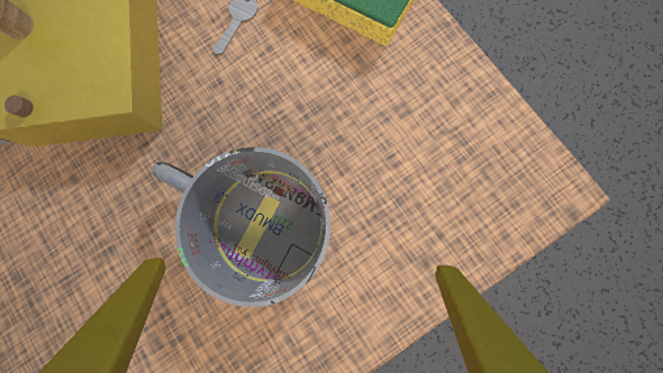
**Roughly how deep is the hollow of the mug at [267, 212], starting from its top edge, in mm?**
61 mm

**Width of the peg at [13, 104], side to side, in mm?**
12 mm

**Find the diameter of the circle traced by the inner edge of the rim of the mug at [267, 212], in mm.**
78 mm

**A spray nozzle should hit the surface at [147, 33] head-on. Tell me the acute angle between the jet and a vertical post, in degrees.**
90 deg

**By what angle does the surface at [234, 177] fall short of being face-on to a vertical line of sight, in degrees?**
84 deg

